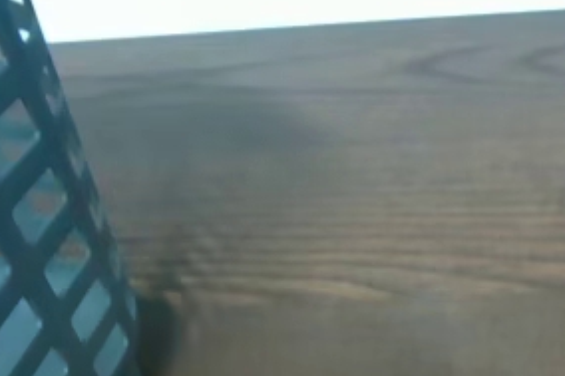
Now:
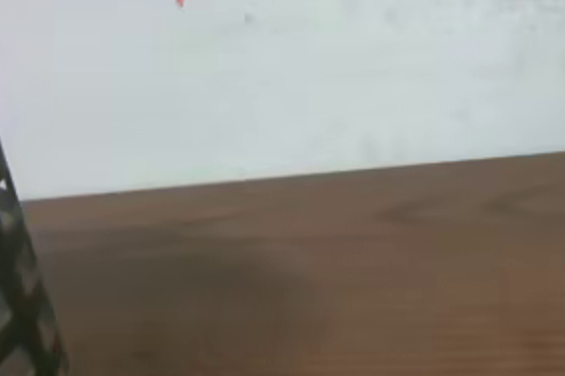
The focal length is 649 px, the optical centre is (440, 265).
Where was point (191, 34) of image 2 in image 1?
out of view
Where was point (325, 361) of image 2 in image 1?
[351, 212]
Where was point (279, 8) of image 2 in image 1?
out of view
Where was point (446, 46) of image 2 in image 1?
out of view
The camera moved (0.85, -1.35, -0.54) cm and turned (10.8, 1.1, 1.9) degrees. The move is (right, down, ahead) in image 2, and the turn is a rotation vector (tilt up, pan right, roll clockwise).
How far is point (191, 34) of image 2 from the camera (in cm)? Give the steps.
Match in image 1: out of view, so can't triangulate
Estimated depth ~ 53.5 cm
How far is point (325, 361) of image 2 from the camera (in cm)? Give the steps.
Match in image 1: (351, 212)
Lens distortion: small
With the camera's turn undone = (351, 212) rotated by (-10.8, -1.1, -1.9) degrees = (338, 338)
Parallax in y = 338 - 361 = -23 px
Pixels from centre = 338 - 265 = 73 px
Depth = (focal length * move down - pixels from centre * move ahead) / parallax = (649 * (-1.35) - 73 * (-0.54)) / (-23) = (-876.15 - (-39.42)) / (-23) = -836.73 / (-23) = 36.4 cm
